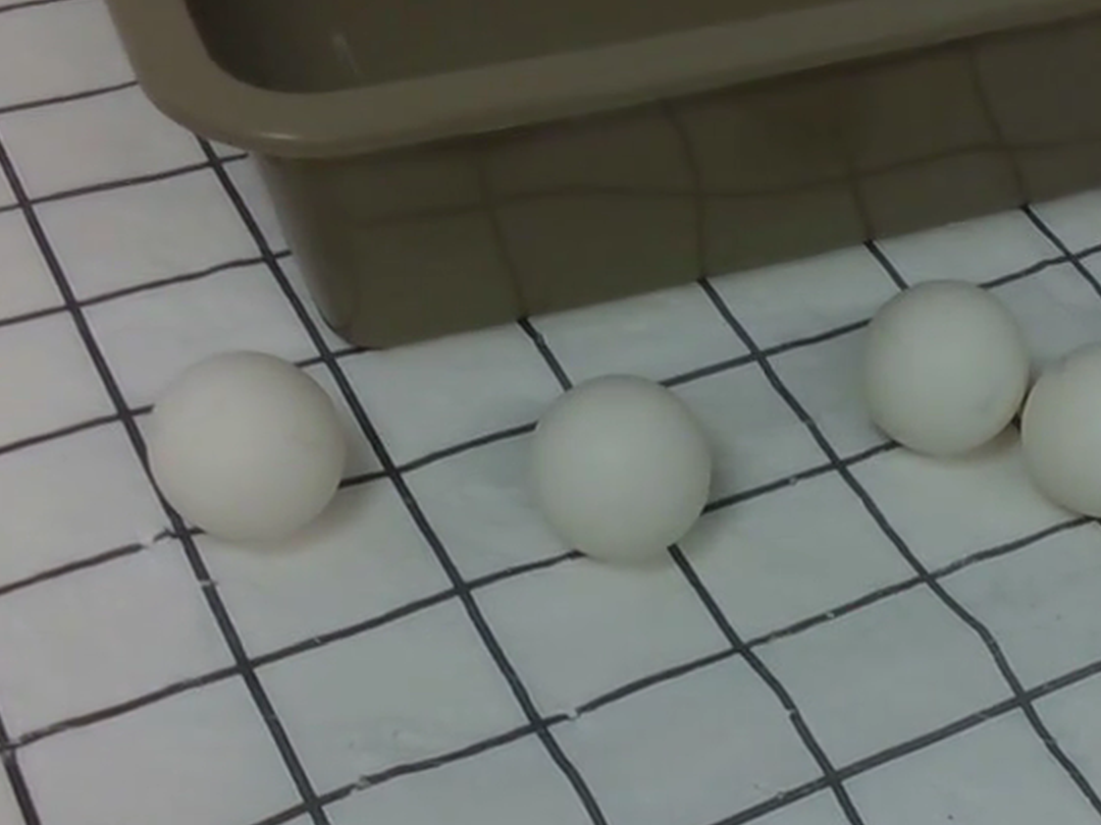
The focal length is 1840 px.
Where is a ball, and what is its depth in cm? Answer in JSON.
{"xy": [614, 445], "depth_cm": 39.7}
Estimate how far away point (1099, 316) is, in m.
0.493
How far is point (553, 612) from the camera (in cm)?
40.8
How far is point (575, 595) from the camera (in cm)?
41.2
